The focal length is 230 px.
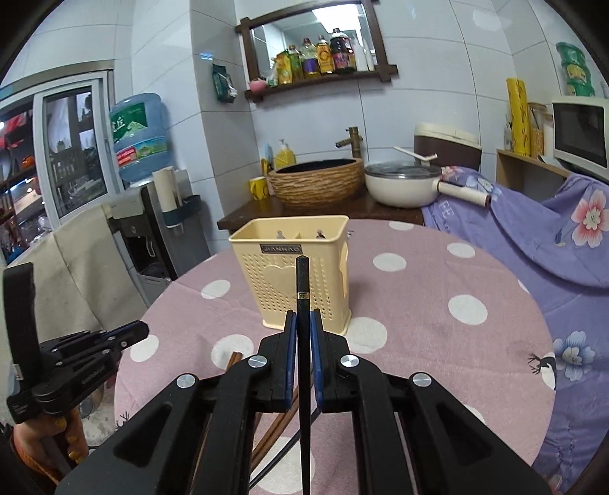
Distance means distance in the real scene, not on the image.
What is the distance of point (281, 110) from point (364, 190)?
2.001 ft

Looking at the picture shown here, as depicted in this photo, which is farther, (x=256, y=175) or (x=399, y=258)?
(x=256, y=175)

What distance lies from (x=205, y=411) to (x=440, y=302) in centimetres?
36.7

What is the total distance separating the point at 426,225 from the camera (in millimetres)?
646

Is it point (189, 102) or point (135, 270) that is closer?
point (189, 102)

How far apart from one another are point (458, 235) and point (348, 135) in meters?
0.72

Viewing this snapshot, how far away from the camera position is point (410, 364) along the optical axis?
24.6cm

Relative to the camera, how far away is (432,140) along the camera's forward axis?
70.9 cm

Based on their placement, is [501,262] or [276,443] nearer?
[276,443]

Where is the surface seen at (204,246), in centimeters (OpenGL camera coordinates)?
(-49.3, 4.9, -109.0)

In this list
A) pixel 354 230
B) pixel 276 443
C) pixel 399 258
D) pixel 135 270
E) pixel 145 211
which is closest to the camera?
pixel 276 443

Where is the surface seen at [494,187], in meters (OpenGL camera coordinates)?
(0.602, 0.219, -0.533)

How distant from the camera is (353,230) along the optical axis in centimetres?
62.2

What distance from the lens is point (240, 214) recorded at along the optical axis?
958mm

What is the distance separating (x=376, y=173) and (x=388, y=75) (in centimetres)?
57.2

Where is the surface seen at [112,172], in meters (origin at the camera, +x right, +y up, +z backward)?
(-0.969, 0.422, -0.823)

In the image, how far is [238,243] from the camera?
281 millimetres

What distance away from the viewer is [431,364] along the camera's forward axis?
23.7 cm

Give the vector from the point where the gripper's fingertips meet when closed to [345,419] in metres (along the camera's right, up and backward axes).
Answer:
(0.042, -0.137, -0.075)

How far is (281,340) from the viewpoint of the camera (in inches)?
3.55

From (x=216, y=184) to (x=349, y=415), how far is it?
95.8 cm

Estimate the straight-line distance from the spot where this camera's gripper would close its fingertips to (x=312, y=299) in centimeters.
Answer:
16.4

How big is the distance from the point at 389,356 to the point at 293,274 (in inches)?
6.38

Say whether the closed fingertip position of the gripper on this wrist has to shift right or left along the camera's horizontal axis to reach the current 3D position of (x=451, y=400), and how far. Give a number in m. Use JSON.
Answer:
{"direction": "right", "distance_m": 0.042}

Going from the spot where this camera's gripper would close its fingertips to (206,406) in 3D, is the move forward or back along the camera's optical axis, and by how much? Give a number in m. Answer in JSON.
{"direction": "back", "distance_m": 0.070}

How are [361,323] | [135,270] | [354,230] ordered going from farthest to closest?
[135,270] > [354,230] > [361,323]

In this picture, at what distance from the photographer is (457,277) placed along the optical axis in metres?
0.37
